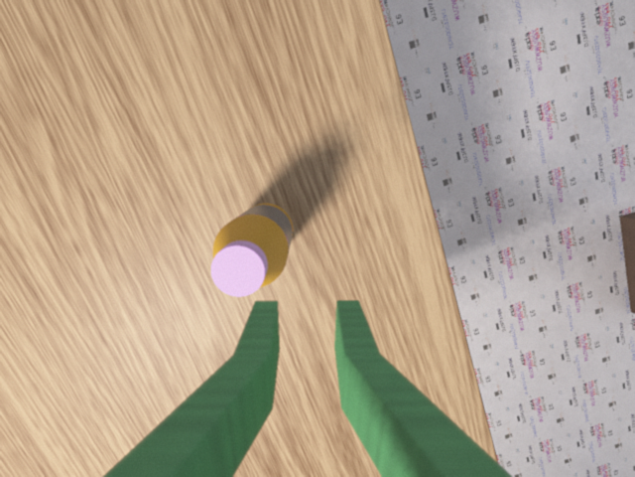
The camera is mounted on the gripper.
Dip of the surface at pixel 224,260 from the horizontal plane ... 0°
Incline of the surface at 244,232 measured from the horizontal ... 63°
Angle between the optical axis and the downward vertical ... 13°
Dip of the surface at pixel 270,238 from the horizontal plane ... 63°
